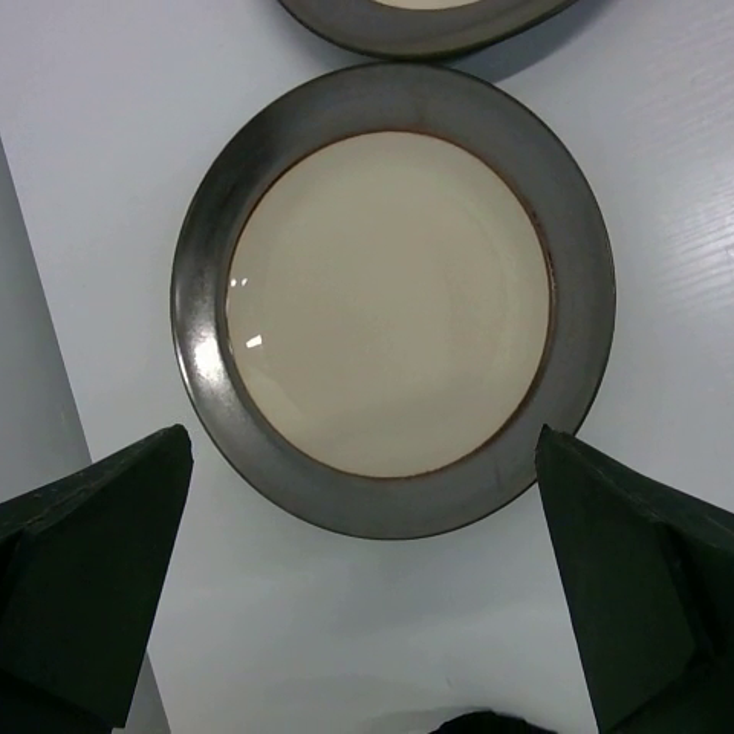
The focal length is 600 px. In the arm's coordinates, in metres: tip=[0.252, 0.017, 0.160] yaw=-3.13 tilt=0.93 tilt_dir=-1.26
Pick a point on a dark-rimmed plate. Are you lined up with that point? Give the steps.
Dark-rimmed plate: pixel (424, 100)
Spot straight below the gripper: (487, 407)
Error right in the picture ≈ -0.021 m
Error up in the picture ≈ 0.141 m
Picture right, in the arm's axes = (cos(yaw), sin(yaw)) = (cos(-3.13), sin(-3.13)) = (-1.000, -0.012)
Picture up, in the arm's axes = (-sin(yaw), cos(yaw)) = (0.012, -1.000)
Move = error right × picture right + error up × picture up = -0.021 × (-1.000, -0.012) + 0.141 × (0.012, -1.000) = (0.023, -0.141) m
New position = tip + move = (0.252, 0.017) + (0.023, -0.141) = (0.275, -0.124) m
Distance to move = √(0.023² + (-0.141)²) = 0.143 m
Lined up (within 0.02 m)? 0.143 ≥ 0.02, so no
